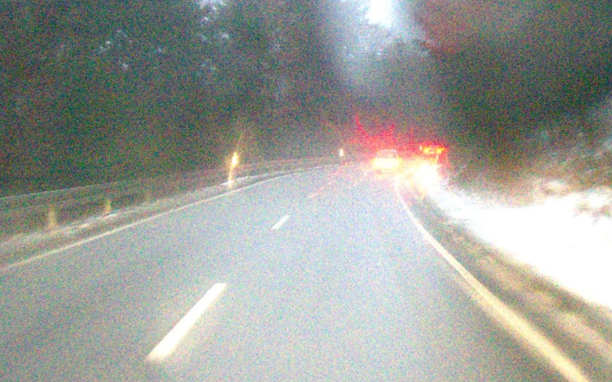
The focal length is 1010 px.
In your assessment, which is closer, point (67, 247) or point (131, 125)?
point (67, 247)

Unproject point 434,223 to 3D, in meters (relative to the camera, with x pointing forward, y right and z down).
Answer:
(22.23, 2.83, 0.69)

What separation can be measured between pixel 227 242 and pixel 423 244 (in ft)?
11.0

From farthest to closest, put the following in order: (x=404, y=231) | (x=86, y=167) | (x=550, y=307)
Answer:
(x=86, y=167) > (x=404, y=231) > (x=550, y=307)

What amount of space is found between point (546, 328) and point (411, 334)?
1.30 m

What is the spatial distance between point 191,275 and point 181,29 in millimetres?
48259

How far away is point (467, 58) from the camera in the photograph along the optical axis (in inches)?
2103

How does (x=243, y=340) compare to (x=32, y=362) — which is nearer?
(x=32, y=362)

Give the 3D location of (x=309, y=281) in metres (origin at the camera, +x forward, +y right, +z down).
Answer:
(12.10, 0.04, 1.03)

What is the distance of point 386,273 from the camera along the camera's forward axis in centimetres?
1288

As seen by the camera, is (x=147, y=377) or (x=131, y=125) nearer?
(x=147, y=377)

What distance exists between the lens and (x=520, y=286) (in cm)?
1206

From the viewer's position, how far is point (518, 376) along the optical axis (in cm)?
695

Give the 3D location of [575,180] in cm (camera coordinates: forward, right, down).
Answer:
(2361, 636, -23)

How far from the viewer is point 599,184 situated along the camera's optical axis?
22.2 metres

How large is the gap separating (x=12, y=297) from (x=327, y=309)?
3.25 metres

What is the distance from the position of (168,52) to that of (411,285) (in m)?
48.7

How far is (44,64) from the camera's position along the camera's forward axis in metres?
25.4

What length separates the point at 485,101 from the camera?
52664 mm

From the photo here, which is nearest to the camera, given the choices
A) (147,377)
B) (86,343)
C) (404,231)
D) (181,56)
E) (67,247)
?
(147,377)

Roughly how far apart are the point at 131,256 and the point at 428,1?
41196mm

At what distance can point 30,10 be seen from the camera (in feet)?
87.8

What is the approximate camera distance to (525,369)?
7.26 metres
